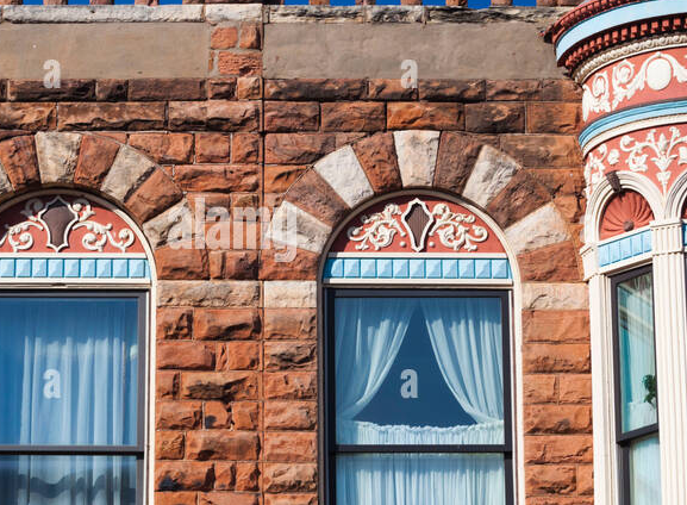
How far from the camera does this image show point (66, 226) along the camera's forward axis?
17894 millimetres

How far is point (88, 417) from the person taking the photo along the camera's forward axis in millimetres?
17602

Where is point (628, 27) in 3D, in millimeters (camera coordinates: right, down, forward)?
(2099, -1657, 17628)

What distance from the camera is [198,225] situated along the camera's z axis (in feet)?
58.4

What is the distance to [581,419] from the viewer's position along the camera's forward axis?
17.5 m

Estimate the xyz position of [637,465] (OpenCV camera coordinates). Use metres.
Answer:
(2.12, 1.54, 17.21)

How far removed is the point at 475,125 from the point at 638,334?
2.08 meters

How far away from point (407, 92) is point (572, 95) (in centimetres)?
126

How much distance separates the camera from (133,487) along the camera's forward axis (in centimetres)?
1744

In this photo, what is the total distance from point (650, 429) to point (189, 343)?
342 centimetres

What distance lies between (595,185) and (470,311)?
1.33 meters

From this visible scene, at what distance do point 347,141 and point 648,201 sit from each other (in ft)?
7.66

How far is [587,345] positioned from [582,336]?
8cm

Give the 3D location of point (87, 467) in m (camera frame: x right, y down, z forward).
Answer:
(-1.90, 1.60, 17.50)

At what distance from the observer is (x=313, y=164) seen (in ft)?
59.1

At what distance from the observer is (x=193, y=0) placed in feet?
60.6

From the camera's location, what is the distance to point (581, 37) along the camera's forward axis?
17.9m

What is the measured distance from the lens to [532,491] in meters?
17.3
